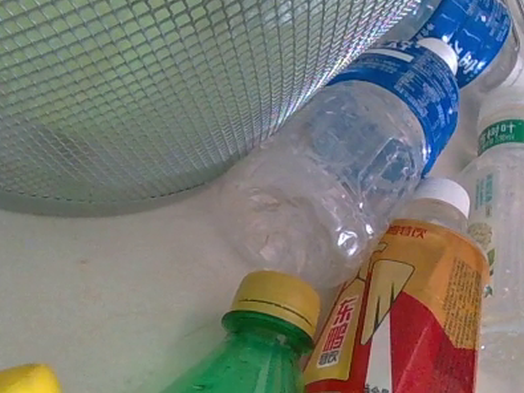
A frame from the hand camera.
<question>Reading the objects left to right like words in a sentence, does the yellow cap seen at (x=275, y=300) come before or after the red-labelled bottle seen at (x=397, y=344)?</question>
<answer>before</answer>
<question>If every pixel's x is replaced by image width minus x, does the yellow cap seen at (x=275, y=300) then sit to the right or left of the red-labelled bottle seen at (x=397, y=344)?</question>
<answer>right</answer>
